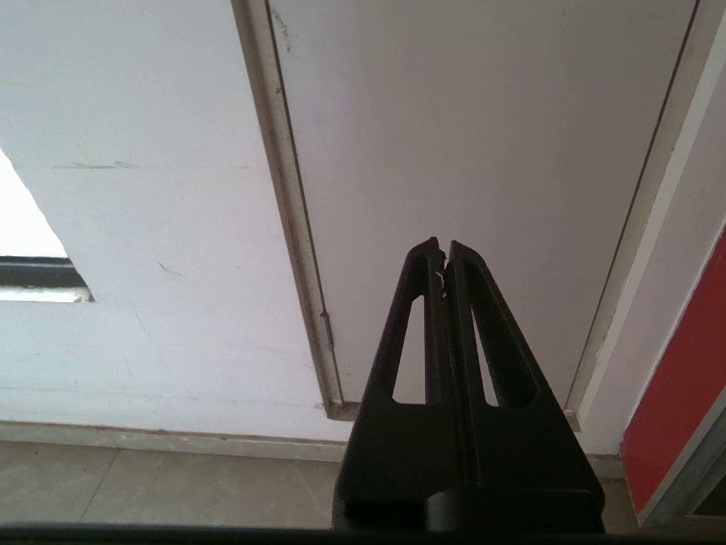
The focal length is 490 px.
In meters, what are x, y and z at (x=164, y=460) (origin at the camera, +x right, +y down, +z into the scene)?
(-0.511, 0.485, 1.296)

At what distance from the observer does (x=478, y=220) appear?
76.6 centimetres

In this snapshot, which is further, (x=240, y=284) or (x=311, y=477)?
(x=311, y=477)

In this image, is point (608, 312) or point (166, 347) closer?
point (608, 312)

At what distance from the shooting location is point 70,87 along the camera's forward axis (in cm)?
68.4

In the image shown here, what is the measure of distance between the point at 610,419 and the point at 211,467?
96.6cm

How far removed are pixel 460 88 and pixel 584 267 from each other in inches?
14.71

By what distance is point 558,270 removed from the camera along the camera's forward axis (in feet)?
2.648

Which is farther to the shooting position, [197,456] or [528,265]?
[197,456]

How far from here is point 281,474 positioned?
4.046ft

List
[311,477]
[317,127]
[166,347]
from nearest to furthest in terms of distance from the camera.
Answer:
[317,127] → [166,347] → [311,477]

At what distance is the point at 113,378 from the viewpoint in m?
1.147

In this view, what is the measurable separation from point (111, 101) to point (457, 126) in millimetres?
471

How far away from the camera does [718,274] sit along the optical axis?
67.3cm

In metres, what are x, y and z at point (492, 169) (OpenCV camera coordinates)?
(0.190, -0.152, 0.704)

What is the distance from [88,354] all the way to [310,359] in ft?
1.611

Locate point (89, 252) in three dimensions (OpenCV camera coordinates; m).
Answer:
(-0.474, -0.035, 0.886)

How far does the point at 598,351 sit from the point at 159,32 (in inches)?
34.81

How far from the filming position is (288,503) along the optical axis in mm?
1180

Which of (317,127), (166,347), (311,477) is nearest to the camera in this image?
(317,127)

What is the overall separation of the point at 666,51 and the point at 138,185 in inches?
29.76

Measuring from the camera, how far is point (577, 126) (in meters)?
0.646

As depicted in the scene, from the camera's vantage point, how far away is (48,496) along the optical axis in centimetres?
126.4
